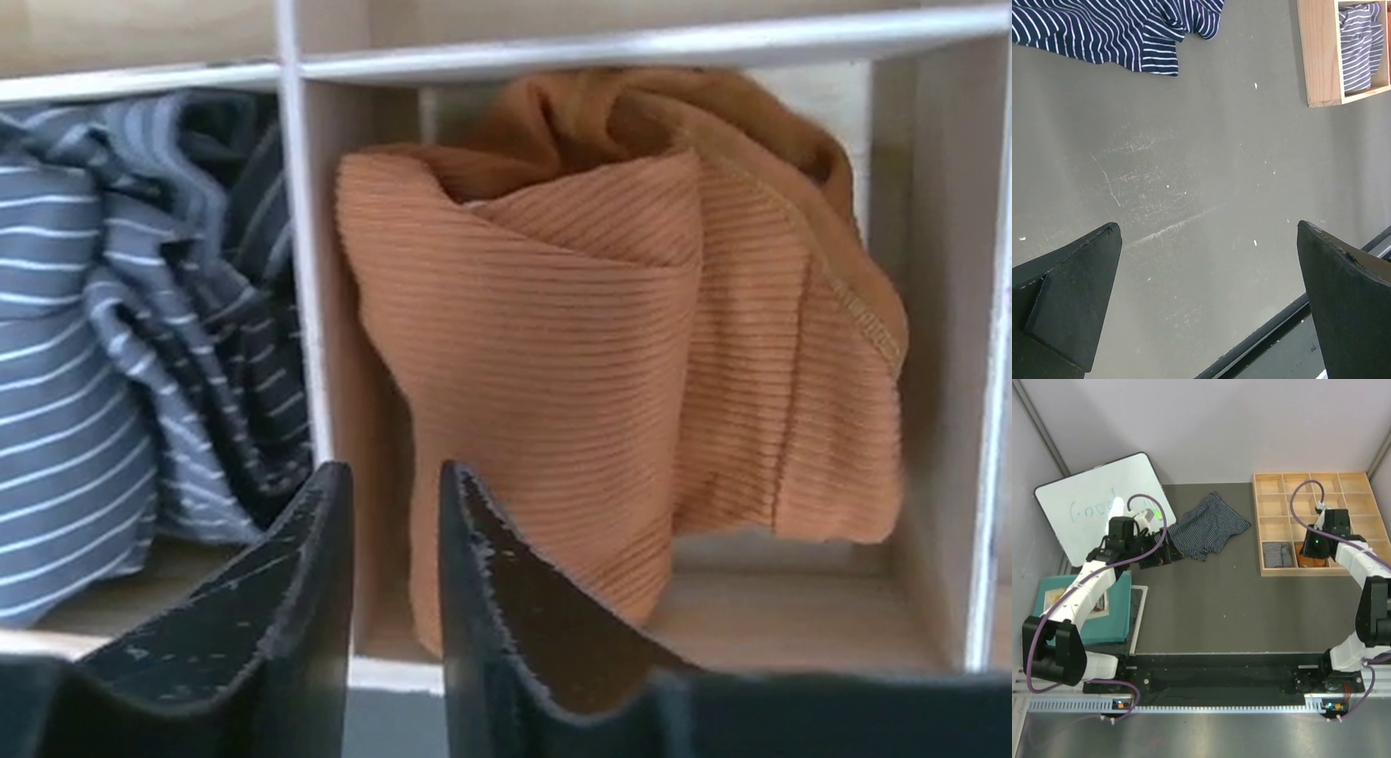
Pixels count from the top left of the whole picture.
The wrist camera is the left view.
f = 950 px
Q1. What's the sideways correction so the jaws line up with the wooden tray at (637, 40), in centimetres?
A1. I'd say 3.7 centimetres to the right.

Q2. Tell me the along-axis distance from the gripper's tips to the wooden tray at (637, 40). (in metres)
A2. 0.048 metres forward.

